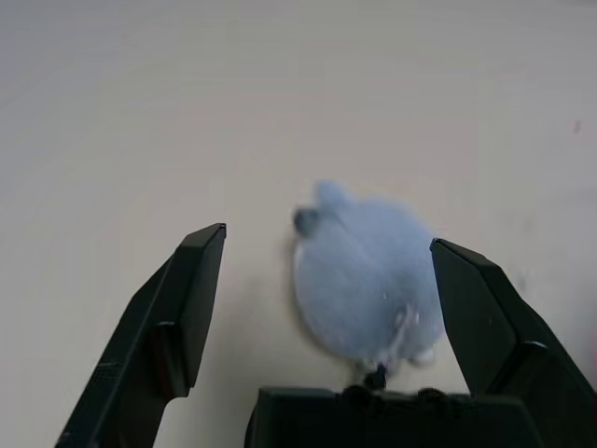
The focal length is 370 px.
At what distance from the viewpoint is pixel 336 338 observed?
219 millimetres

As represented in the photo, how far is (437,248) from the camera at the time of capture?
123mm

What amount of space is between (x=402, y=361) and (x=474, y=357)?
12.4 cm

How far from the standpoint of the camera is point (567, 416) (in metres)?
0.070

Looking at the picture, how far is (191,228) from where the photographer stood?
252 mm

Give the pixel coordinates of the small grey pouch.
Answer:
(368,275)

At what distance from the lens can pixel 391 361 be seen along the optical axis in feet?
0.693

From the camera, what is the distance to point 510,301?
8.7cm

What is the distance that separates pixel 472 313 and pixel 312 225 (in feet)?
0.537

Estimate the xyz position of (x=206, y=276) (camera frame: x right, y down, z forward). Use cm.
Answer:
(-2.6, 1.4, 10.3)

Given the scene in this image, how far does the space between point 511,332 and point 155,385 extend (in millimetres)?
78

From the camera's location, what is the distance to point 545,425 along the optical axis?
2.94 inches

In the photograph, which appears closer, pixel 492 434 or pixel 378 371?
pixel 492 434

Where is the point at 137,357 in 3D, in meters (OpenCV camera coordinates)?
(-0.031, 0.025, 0.070)

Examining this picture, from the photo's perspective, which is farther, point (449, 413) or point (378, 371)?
point (378, 371)

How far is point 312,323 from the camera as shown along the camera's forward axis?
0.736 feet
